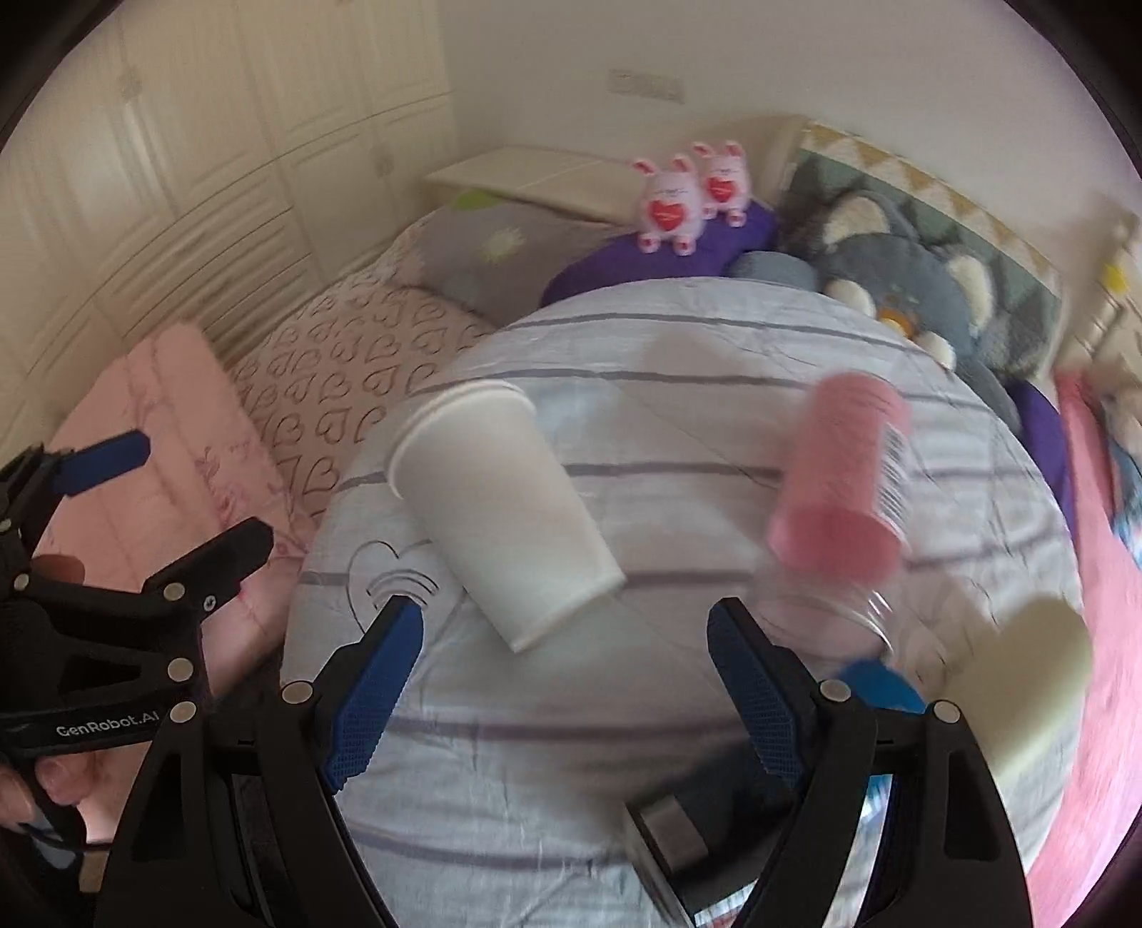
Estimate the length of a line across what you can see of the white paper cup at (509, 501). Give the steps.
Physical span ~ 6.0 cm
Edge pixels: (439, 548), (562, 467)
Span in pixels = sqrt((562 - 439)**2 + (548 - 467)**2) = 147 px
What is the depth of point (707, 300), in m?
0.31
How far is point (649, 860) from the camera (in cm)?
9.5
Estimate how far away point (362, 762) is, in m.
0.07
